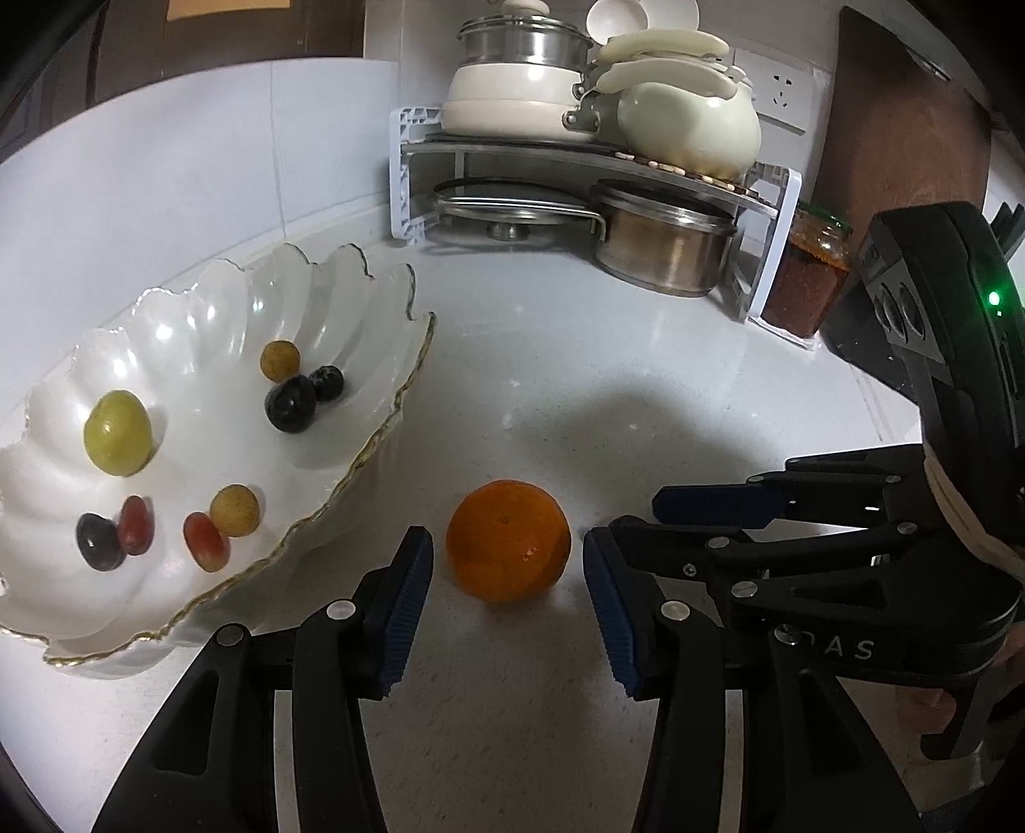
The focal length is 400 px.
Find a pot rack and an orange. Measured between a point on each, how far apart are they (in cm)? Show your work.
Pot rack: at (414, 128), depth ≈ 32.2 cm
Orange: at (507, 542), depth ≈ 12.9 cm
Offset across the image ≈ 38.0 cm
Depth offset = 32.2 - 12.9 = 19.3 cm
Straight-line distance = √(offset across the image² + depth offset²) = √(38.0² + 19.3²) = 42.6 cm
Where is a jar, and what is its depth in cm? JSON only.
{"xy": [809, 282], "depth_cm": 28.7}
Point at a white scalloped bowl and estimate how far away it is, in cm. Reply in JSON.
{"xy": [186, 354], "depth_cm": 21.1}
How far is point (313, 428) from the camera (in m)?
0.188
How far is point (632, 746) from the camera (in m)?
0.101
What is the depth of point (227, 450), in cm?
17.6
